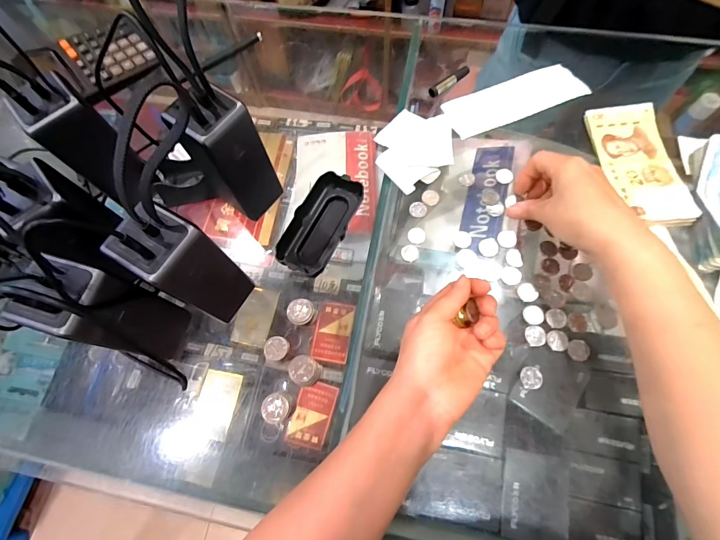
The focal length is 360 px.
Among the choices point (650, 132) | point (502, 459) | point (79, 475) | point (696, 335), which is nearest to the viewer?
point (696, 335)

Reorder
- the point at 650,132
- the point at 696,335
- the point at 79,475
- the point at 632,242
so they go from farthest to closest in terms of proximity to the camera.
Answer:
the point at 79,475, the point at 650,132, the point at 632,242, the point at 696,335

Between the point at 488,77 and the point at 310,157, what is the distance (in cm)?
39.2

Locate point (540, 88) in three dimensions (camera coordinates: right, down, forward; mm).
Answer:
(219, -220, 438)

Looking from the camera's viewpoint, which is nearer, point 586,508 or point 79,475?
point 586,508

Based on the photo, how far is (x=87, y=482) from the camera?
124.7 centimetres

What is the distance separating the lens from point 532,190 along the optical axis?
1.231 feet

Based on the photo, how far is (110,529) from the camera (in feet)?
3.94

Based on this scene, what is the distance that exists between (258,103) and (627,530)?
5.790 feet

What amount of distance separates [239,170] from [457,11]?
130.3cm

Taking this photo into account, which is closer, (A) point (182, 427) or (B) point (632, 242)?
(B) point (632, 242)

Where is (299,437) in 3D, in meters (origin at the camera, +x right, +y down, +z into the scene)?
(-0.081, 0.224, 0.484)

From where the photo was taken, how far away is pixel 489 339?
29.2 cm

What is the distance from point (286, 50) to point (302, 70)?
0.10 m

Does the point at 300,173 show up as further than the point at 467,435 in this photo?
Yes

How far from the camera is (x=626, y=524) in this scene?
1.192ft

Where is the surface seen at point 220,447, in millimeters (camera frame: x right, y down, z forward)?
(-190, 243, 494)

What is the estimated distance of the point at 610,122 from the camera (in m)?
0.41

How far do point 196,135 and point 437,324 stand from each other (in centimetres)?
23.0

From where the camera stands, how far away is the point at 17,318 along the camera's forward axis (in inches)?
8.89

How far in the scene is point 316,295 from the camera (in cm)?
55.6

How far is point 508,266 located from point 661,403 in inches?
6.17

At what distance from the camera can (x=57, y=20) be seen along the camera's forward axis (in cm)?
138.1
